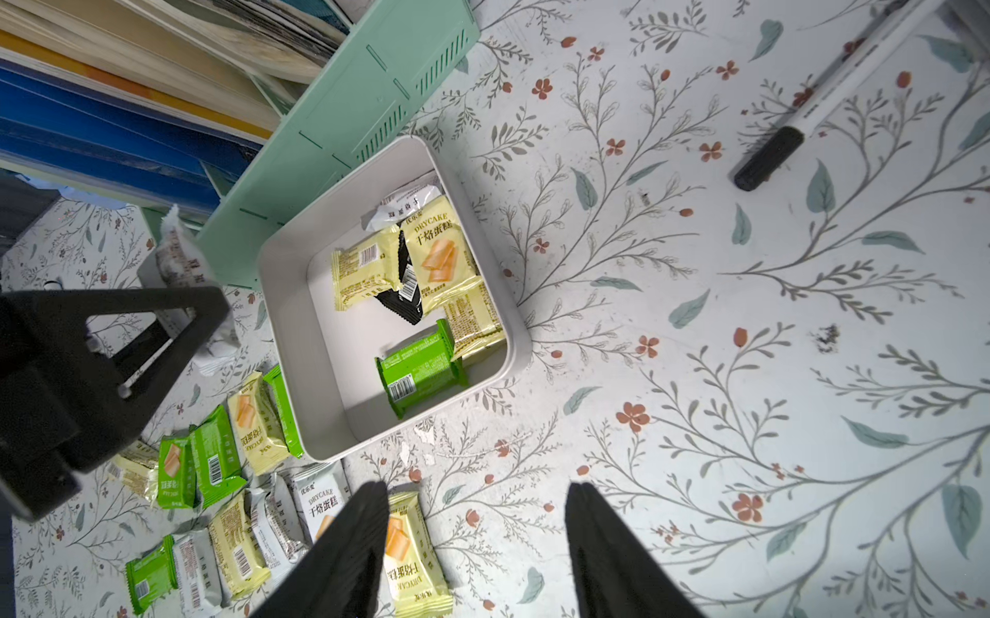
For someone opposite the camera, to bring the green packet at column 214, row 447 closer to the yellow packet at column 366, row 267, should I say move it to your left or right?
left
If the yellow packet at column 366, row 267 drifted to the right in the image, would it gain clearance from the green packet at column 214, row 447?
yes
